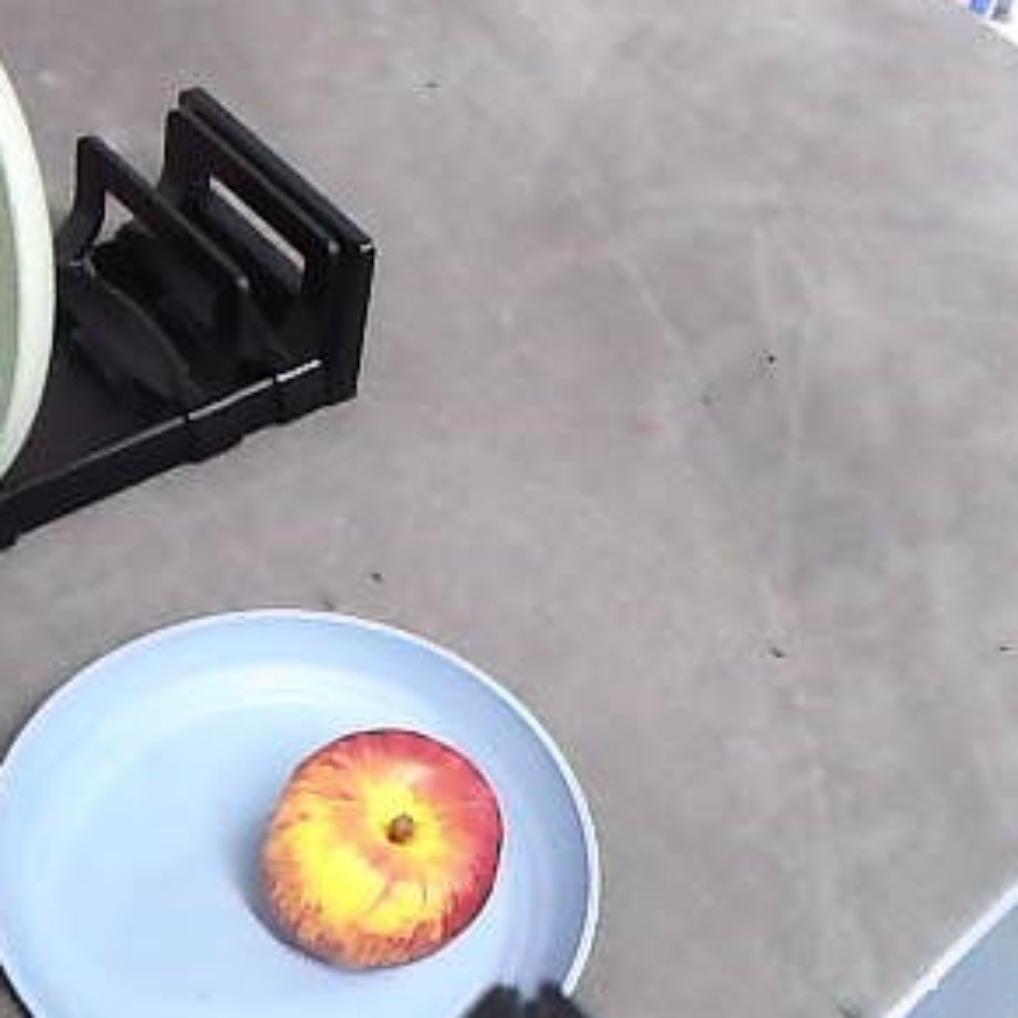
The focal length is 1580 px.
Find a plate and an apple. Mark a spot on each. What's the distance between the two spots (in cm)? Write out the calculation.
Plate: pixel (134, 792), depth: about 53.8 cm
Apple: pixel (383, 837), depth: about 49.9 cm
Offset across the image: about 8.8 cm
Depth offset = 53.8 - 49.9 = 3.9 cm
Distance = sqrt(offset across the image^2 + depth offset^2) = sqrt(8.8^2 + 3.9^2) = 9.6 cm
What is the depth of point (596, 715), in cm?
60.4
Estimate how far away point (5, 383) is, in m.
0.510
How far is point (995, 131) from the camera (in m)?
0.905
